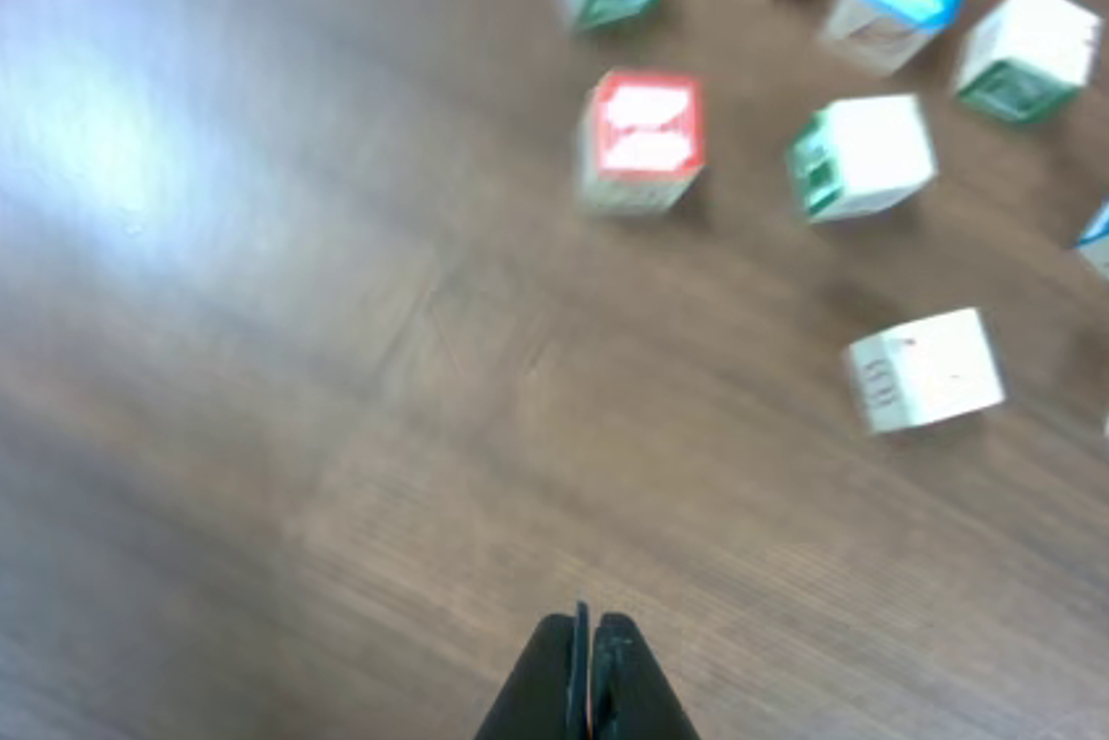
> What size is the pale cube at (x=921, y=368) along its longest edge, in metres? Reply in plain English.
It's 0.043 m long.
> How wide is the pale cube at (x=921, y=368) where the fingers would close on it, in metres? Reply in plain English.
0.030 m wide.
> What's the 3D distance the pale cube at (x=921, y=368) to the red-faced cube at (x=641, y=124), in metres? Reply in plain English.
About 0.111 m.
